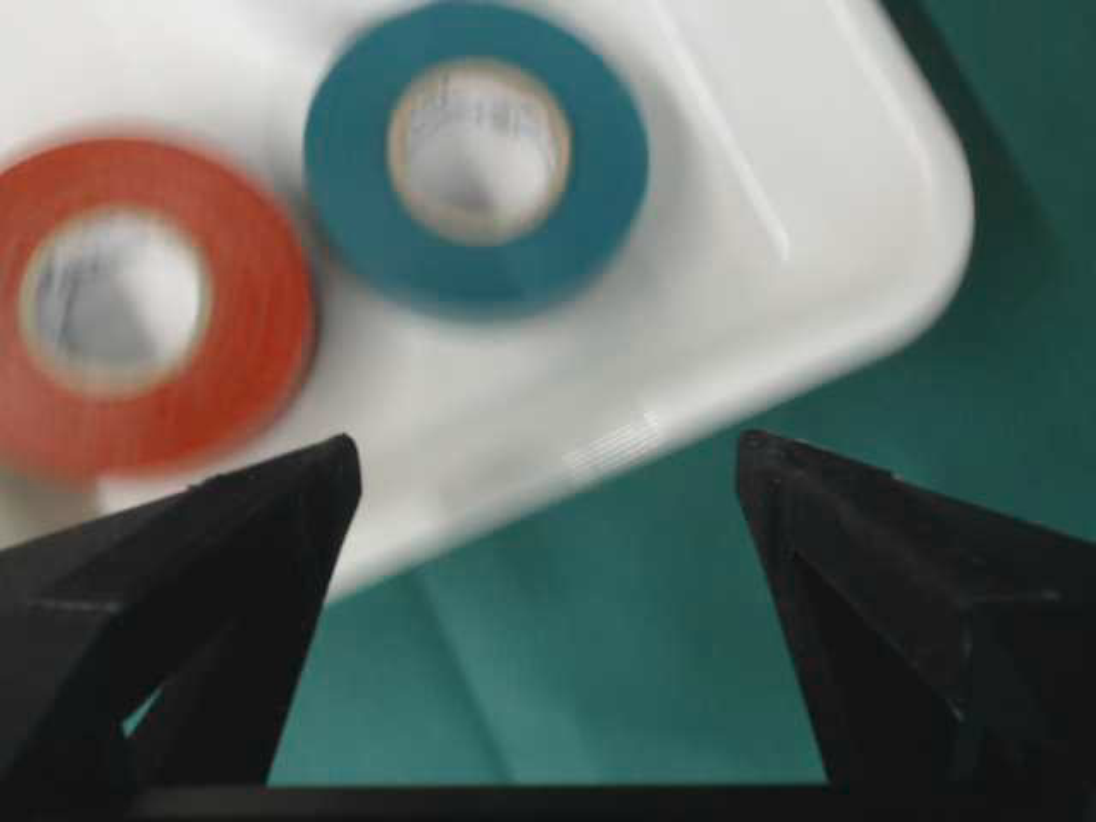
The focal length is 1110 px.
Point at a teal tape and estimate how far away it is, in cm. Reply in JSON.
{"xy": [526, 273], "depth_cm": 22.4}
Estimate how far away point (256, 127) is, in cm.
24.5
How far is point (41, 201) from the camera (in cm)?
21.7
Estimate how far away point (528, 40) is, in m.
0.233
